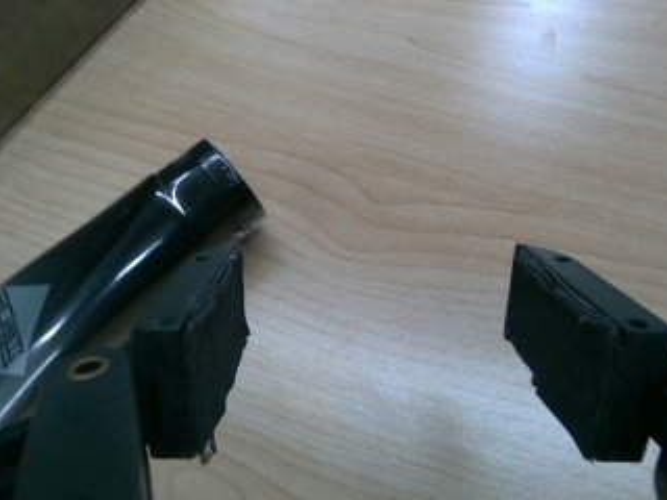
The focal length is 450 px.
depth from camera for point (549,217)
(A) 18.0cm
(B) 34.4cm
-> A
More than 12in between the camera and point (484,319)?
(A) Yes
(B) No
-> B
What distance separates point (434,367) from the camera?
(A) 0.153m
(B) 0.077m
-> A
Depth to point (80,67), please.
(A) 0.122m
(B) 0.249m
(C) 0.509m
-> B
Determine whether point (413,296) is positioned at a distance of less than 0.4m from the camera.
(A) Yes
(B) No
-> A
